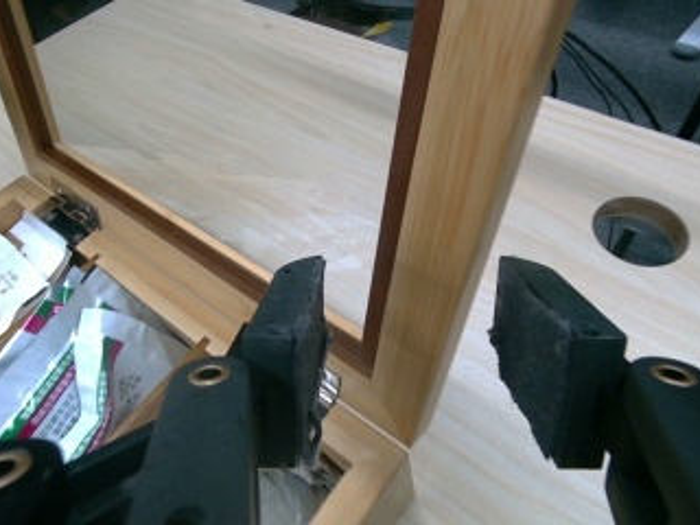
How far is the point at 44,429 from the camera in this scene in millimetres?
156

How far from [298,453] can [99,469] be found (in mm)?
28

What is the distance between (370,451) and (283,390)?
0.257ft

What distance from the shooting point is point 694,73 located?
1.25 metres

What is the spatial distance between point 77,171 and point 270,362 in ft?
0.61

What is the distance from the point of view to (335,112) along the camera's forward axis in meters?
0.35

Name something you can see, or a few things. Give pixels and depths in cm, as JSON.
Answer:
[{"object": "lid post", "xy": [475, 132], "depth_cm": 8.6}]

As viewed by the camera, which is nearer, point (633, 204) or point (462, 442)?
point (462, 442)

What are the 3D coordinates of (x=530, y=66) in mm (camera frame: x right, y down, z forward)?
(30, -32, 76)

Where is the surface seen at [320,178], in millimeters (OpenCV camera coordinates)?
(-19, -56, 317)

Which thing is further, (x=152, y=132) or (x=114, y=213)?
(x=152, y=132)

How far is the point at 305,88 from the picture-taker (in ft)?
1.24

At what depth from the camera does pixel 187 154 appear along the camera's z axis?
0.35 meters

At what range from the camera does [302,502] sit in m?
0.17

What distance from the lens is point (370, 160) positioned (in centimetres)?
31.9

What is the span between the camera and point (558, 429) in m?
0.07

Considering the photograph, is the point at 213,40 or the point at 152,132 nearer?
the point at 152,132

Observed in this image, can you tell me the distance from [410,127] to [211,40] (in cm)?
41.2
